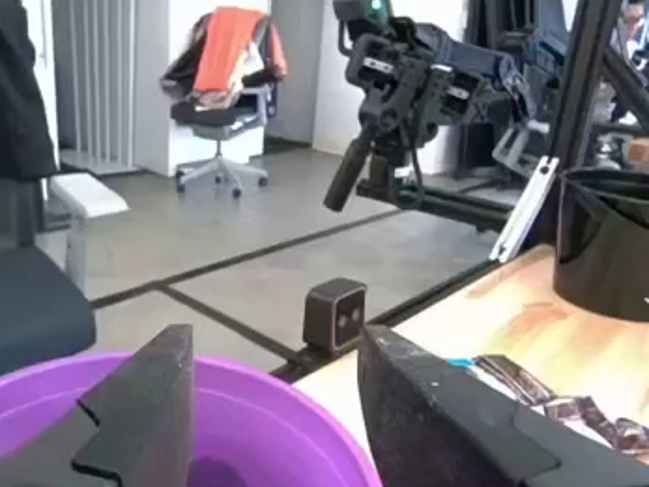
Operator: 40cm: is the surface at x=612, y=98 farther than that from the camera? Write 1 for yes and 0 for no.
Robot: 1
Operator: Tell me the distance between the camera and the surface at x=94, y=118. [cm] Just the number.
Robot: 430
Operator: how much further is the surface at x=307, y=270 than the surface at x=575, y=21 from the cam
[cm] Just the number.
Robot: 191
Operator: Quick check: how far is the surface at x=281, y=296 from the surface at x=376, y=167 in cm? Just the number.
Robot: 146
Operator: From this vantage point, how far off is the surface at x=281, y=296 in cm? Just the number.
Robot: 236
